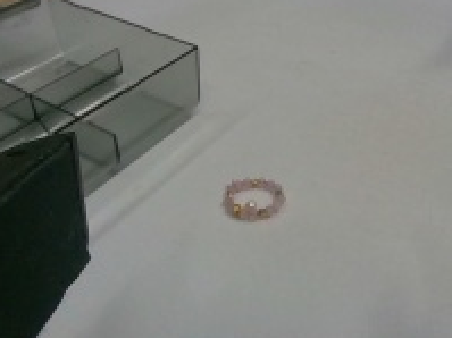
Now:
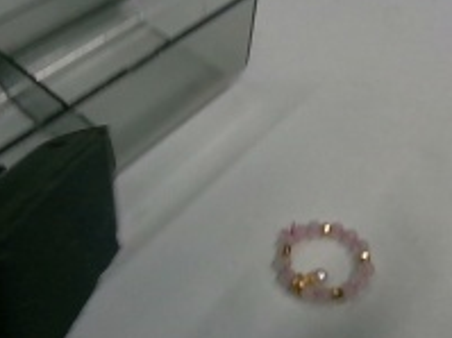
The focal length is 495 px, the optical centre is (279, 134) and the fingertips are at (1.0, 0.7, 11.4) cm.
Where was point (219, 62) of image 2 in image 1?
[180, 102]
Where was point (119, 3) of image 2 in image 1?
[114, 77]
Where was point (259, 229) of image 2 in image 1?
[211, 188]
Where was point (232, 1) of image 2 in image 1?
[181, 55]
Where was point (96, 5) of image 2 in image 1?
[97, 81]
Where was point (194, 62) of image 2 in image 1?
[164, 104]
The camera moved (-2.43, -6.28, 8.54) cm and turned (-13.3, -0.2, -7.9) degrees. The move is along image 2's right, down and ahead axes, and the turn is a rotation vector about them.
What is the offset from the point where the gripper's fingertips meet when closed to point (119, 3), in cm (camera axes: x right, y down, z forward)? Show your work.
Same point in image 1: (114, 77)
Lens distortion: small
Without the rotation = (114, 77) rotated by (13.3, 0.2, 7.9) degrees = (124, -68)
Shift in y = -68 − 3 = -71 px
Pixels from centre = -68 − 134 = -202 px
Depth = (focal length × move down − pixels from centre × move ahead) ÷ shift = (495 × (-6.28) − (-202) × 8.54) ÷ (-71) = (-3108.6 − (-1725.08)) ÷ (-71) = -1383.52 ÷ (-71) = 19.5 cm
Right of the camera = (x − centre x) × depth ÷ focal length = (119 − 279) × 19.5 ÷ 495 = -6.3 cm
Down from the camera = (y − centre y) × depth ÷ focal length = (3 − 134) × 19.5 ÷ 495 = -5.2 cm
Offset = (right, down, depth) − fingertips = (-6.3, -5.2, 19.5) − (1.0, 0.7, 11.4) = (-7.3, -5.9, 8.1) cm
Would closing now pinch that exact spot? no
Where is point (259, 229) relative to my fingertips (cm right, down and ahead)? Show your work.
Same point in image 1: (211, 188)
Lens distortion: small
Without the rotation = (211, 188) rotated by (13.3, 0.2, 7.9) degrees = (214, 63)
Shift in y = 63 − 229 = -166 px
Pixels from centre = 63 − 134 = -71 px
Depth = (focal length × move down − pixels from centre × move ahead) ÷ shift = (495 × (-6.28) − (-71) × 8.54) ÷ (-166) = (-3108.6 − (-606.34)) ÷ (-166) = -2502.26 ÷ (-166) = 15.1 cm
Right of the camera = (x − centre x) × depth ÷ focal length = (259 − 279) × 15.1 ÷ 495 = -0.6 cm
Down from the camera = (y − centre y) × depth ÷ focal length = (229 − 134) × 15.1 ÷ 495 = 2.9 cm
Offset = (right, down, depth) − fingertips = (-0.6, 2.9, 15.1) − (1.0, 0.7, 11.4) = (-1.6, 2.2, 3.7) cm
Would closing now pinch that exact spot? no
